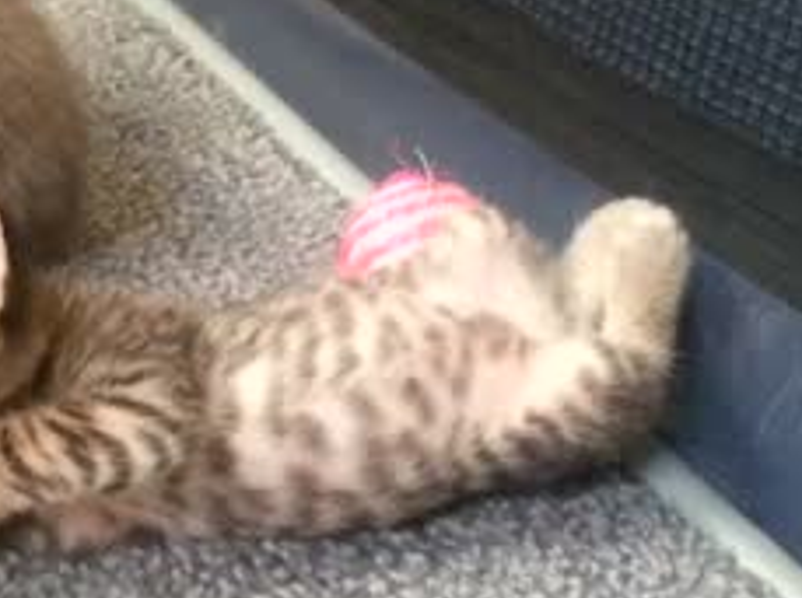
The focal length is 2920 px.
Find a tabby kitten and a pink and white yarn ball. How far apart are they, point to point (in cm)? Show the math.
Tabby kitten: at (194, 386), depth ≈ 73.7 cm
Pink and white yarn ball: at (397, 222), depth ≈ 80.0 cm
Gap across the image ≈ 6.9 cm
Depth gap = 80.0 − 73.7 = 6.3 cm
Total distance = √(gap across the image² + depth gap²) = √(6.9² + 6.3²) = 9.3 cm
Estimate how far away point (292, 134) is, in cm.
92.9
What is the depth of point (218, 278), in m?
0.855
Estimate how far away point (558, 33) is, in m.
0.771
